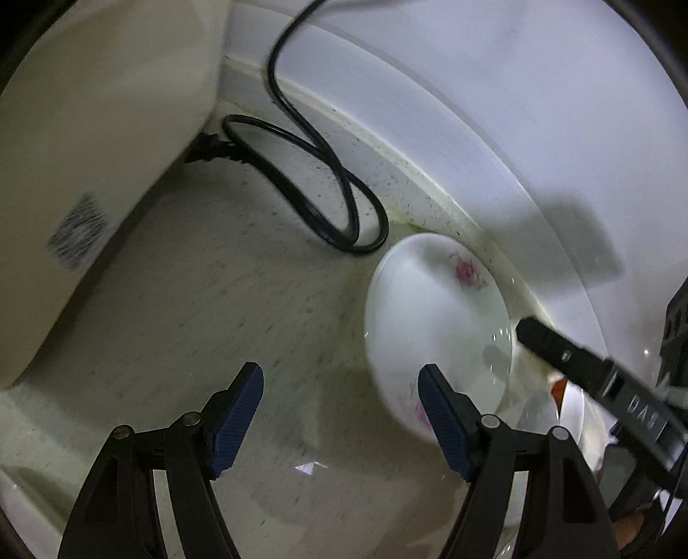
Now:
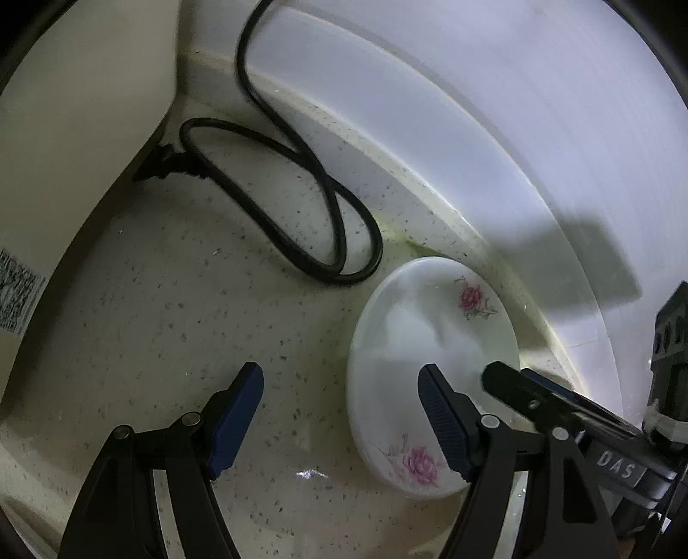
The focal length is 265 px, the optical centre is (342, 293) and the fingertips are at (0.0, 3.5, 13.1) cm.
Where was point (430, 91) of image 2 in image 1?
[427, 98]
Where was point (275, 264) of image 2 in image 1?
[301, 236]
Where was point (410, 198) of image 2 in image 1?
[411, 186]
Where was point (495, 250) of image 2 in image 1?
[483, 231]
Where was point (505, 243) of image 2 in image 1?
[493, 225]
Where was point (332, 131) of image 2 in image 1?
[347, 130]
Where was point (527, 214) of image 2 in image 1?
[511, 201]
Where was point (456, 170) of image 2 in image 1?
[449, 163]
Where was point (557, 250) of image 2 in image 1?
[539, 232]
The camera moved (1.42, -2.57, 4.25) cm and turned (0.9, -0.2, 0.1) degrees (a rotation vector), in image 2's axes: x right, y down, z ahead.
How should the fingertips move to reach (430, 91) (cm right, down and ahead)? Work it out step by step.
Match in image 1: (427, 98)
Lens distortion: too large to triangulate
Estimated depth ≈ 14.8 cm
Right of the camera ≈ 6.6 cm
Down from the camera ≈ -15.2 cm
From the fingertips = (right, down, depth) - fingertips = (6.6, -15.2, 14.8) - (0.0, 3.5, 13.1) = (6.6, -18.7, 1.7) cm
Between the fingers? no
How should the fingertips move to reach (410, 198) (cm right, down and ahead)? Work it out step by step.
Match in image 1: (411, 186)
Lens distortion: small
With the camera's turn undone = (411, 186) rotated by (-0.9, 0.2, -0.1) degrees = (411, 191)
Parallax in y = 191 - 198 = -7 px, too small to triangulate
Estimated depth ≈ 23.3 cm
Right of the camera ≈ 6.5 cm
Down from the camera ≈ -8.9 cm
From the fingertips = (right, down, depth) - fingertips = (6.5, -8.9, 23.3) - (0.0, 3.5, 13.1) = (6.5, -12.4, 10.2) cm
Between the fingers? no
